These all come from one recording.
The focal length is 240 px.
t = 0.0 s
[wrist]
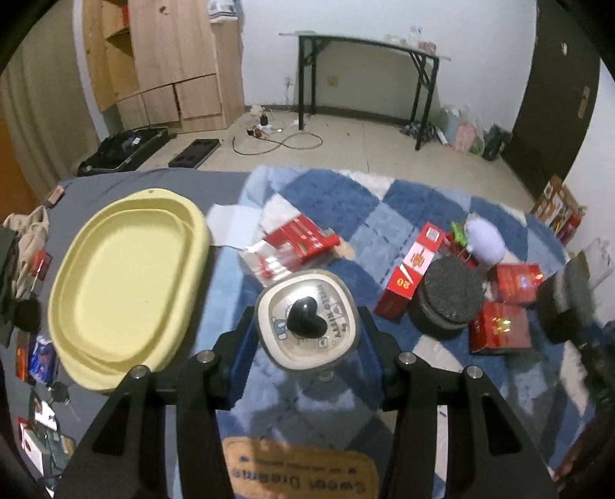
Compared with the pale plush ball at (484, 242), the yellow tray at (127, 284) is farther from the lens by 3.4 cm.
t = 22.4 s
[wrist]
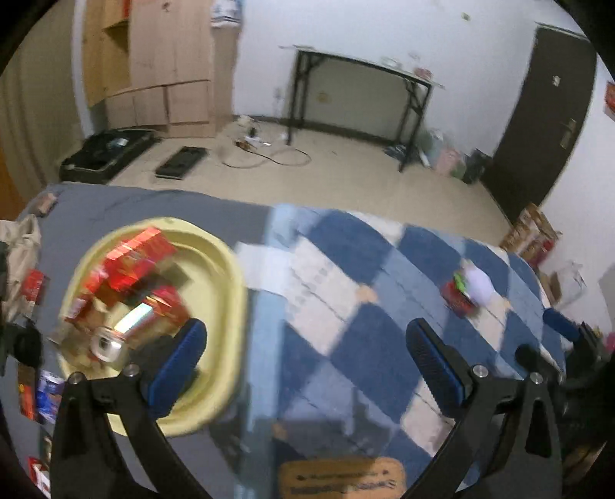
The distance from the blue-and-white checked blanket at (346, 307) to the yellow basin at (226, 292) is 13.7 cm.
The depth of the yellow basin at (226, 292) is 24.5 cm.
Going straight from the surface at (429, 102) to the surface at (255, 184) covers 147.0 cm.
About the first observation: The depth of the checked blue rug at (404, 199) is 31.1 cm.
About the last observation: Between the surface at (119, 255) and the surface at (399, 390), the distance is 34.1 cm.
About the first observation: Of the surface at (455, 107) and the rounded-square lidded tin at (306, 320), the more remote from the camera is the surface at (455, 107).
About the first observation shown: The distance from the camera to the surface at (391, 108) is 148.9 cm.
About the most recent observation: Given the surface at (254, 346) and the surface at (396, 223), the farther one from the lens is the surface at (396, 223).
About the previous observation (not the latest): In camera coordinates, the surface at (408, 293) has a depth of 17.6 cm.
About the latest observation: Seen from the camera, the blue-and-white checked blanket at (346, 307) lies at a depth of 27.2 cm.
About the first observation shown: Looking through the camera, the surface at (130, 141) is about 117.3 cm away.
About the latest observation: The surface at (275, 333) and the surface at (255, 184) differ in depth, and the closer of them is the surface at (275, 333).
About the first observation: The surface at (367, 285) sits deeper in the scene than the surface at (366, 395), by 6.2 cm.
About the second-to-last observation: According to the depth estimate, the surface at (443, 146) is 137.9 cm from the camera.
